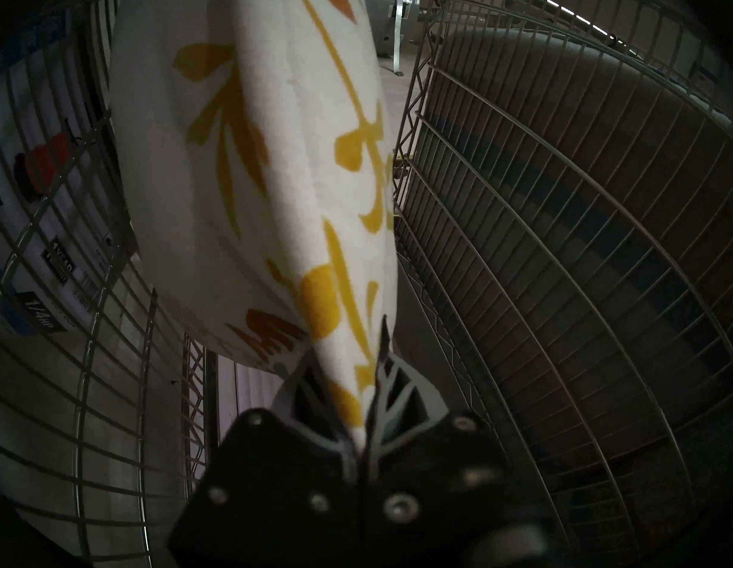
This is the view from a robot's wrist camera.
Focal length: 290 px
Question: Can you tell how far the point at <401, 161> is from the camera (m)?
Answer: 0.509 m.

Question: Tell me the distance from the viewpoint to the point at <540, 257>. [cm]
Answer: 27.6 cm.

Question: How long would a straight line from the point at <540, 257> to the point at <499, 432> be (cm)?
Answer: 23.4 cm.

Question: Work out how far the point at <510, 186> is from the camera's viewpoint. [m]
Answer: 0.298 m.

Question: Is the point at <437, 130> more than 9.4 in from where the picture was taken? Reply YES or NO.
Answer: YES.

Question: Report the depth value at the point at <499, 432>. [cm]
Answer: 35.8 cm.

